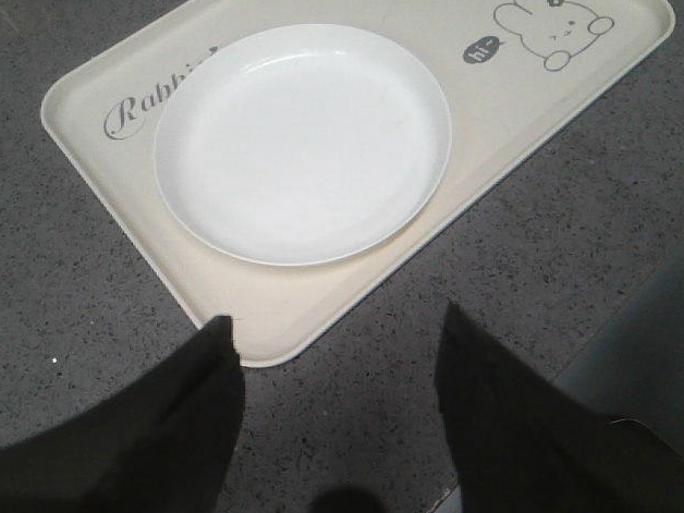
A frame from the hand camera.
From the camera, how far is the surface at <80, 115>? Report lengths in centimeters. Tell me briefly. Seen from the camera, the surface at <80, 115> lies at a depth of 37.3 cm.
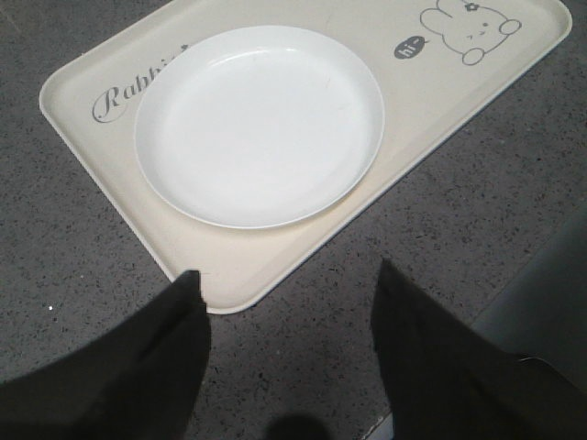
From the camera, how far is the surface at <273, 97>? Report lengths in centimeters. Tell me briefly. Seen from the camera, the surface at <273, 97> lies at a depth of 36.0 cm.
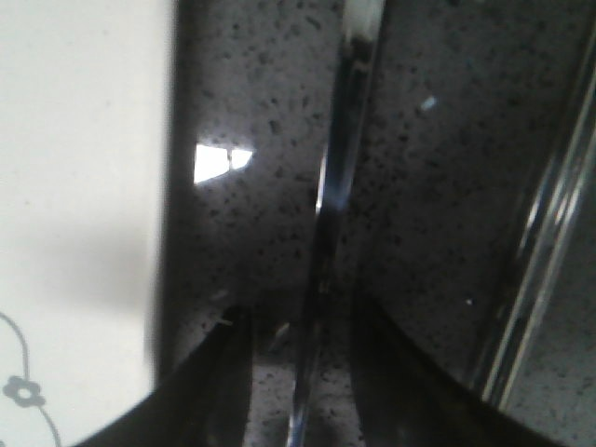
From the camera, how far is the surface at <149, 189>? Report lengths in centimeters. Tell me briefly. Seen from the camera, the surface at <149, 189> lies at a depth of 11.4 cm.
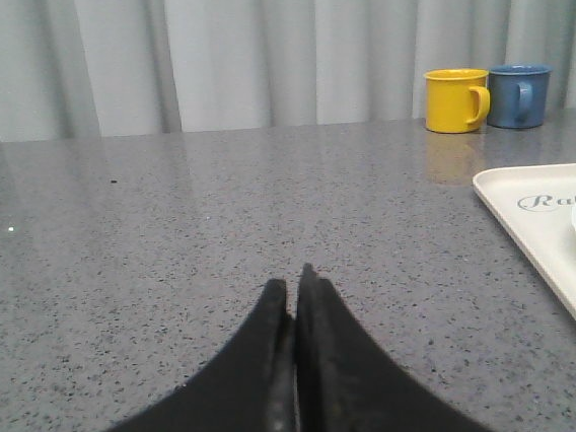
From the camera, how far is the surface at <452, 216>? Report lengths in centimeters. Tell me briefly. Seen from the camera, the surface at <452, 216> lies at a depth of 38.4 cm.
